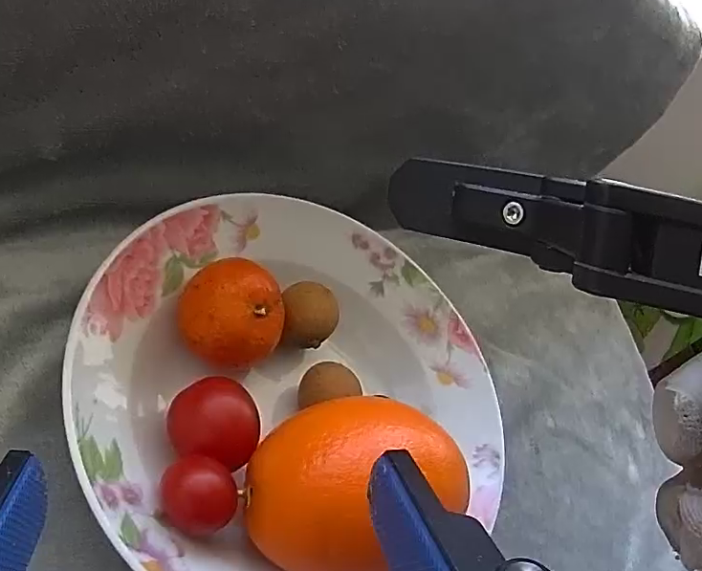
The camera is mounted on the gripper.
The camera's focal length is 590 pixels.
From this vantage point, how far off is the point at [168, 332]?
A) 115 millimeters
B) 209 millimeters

B

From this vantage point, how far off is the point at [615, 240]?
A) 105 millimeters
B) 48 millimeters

A

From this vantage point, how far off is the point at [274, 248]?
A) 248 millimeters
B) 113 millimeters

A

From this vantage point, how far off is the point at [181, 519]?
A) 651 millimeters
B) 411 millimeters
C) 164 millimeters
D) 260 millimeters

C

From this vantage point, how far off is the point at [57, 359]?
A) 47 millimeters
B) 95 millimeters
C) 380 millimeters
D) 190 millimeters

D

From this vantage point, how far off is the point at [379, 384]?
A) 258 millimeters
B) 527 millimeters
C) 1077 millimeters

A

